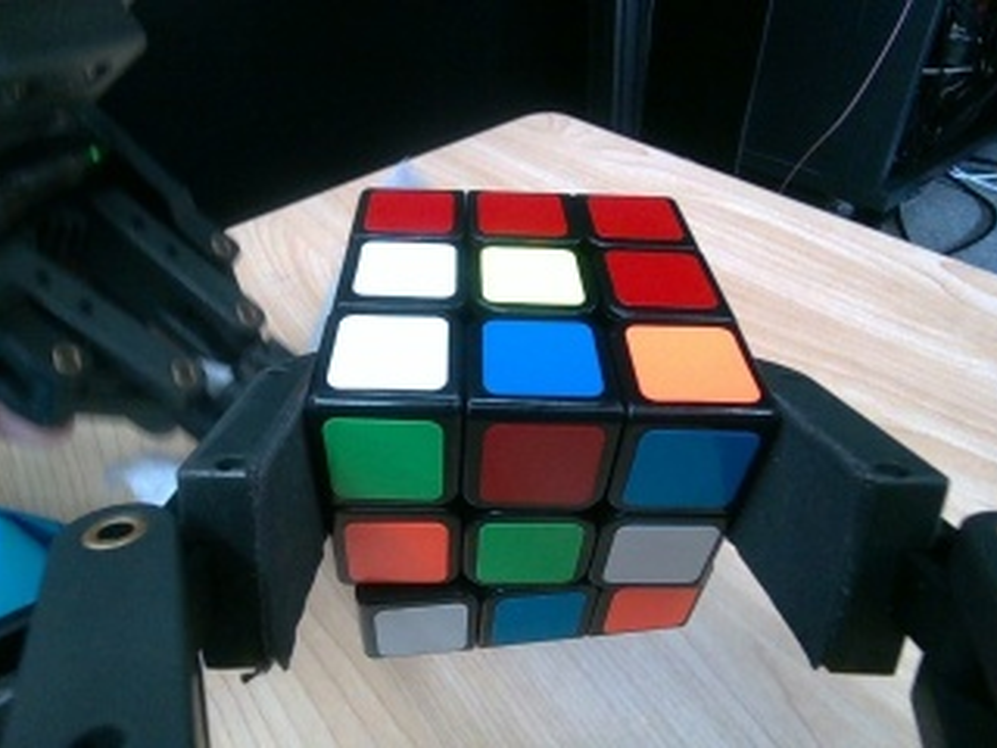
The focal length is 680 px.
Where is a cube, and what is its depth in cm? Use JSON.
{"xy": [531, 388], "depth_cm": 7.4}
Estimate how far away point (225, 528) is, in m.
0.063
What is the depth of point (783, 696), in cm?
19.4
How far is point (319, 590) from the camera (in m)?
0.236
